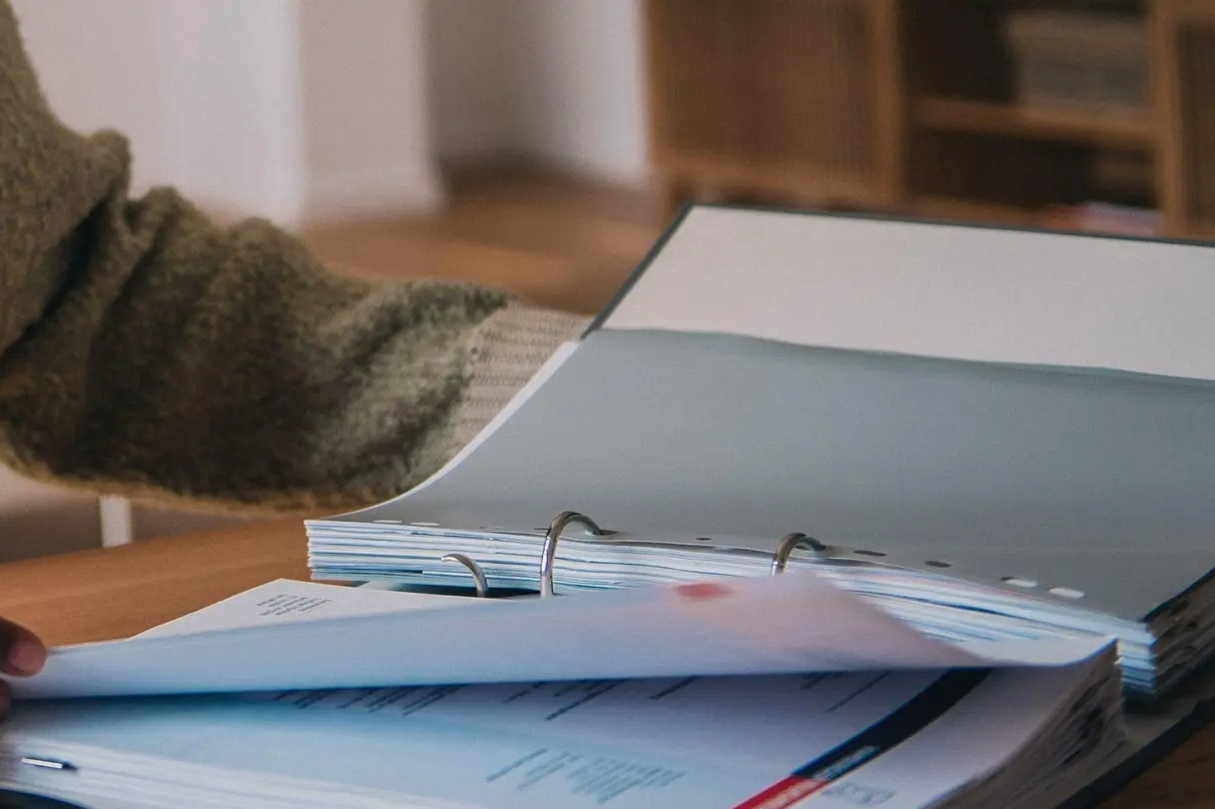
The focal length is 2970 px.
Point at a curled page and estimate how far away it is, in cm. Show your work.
Location: (518, 639)
Opposite edges: (13, 687), (1103, 639)
Apparent span = √((1103 − 13)² + (687 − 639)²) = 1091 px
Physical span ≈ 26.6 cm
Depth = focal length × physical span ÷ apparent span = 2970 × 26.6 ÷ 1091 = 72.4 cm
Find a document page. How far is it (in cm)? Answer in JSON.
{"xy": [576, 754], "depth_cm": 73.0}
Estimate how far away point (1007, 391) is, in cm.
87.4
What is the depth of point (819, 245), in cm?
96.2
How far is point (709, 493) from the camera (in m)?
0.875
